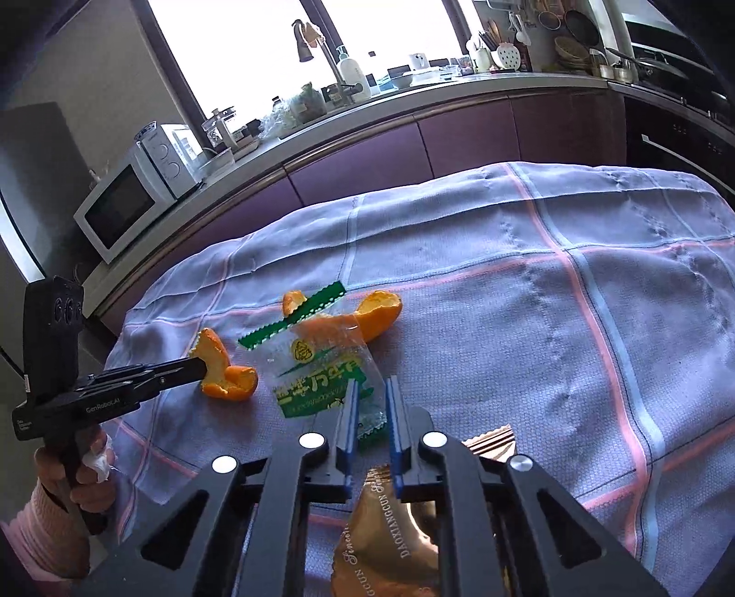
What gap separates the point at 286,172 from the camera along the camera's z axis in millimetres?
561

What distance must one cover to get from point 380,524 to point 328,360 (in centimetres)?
8.0

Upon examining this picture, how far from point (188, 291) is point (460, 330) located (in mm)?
351

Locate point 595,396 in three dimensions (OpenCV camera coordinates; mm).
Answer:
(106, 37, 98)

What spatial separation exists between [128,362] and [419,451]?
16.32 inches

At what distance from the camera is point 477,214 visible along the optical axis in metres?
0.213

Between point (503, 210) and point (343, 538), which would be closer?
point (343, 538)

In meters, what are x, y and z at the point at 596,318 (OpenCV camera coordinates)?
(0.128, 0.001, 0.122)

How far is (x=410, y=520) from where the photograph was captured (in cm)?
7.9

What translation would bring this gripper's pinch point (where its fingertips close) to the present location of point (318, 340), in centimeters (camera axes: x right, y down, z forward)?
(-2.7, -2.5, 0.8)

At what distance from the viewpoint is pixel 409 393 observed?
0.141 metres

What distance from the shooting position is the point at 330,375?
136 mm

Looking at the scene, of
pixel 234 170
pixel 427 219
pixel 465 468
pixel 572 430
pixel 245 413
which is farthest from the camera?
pixel 234 170

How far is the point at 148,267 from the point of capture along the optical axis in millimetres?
557

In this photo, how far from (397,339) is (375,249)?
100mm

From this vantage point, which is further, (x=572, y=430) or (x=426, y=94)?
(x=426, y=94)

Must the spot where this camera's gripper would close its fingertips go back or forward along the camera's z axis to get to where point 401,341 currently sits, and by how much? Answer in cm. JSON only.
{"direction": "forward", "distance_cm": 3.5}

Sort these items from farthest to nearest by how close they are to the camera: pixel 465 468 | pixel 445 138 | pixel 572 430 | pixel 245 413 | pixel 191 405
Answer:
pixel 445 138
pixel 191 405
pixel 245 413
pixel 572 430
pixel 465 468

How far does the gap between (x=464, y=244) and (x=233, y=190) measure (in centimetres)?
56.5

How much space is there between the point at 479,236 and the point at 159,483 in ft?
1.041

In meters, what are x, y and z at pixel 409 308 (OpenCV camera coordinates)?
(0.025, -0.006, 0.179)

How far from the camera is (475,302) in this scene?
0.536ft

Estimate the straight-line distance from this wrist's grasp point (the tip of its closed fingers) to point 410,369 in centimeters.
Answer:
3.1

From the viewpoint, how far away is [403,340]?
0.165m

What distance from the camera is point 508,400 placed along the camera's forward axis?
11.8 cm

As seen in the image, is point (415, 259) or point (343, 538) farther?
point (415, 259)

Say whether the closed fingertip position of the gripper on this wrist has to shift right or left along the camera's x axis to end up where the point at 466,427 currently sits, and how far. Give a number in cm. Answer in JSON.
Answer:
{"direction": "right", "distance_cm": 4.4}
